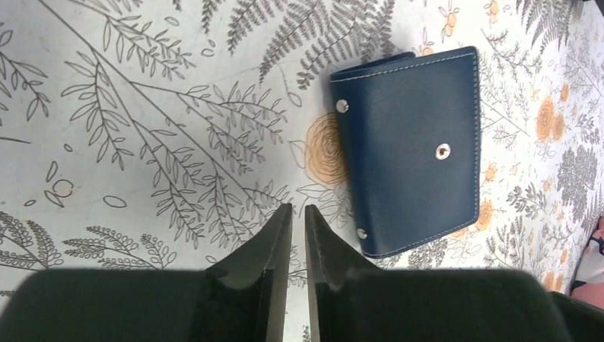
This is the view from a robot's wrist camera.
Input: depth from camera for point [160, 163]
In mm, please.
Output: 128
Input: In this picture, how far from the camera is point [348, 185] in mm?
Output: 187
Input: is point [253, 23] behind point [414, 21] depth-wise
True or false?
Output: False.
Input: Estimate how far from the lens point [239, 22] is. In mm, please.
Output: 139
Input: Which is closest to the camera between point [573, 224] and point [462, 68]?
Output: point [462, 68]
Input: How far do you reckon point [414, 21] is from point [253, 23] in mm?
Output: 113
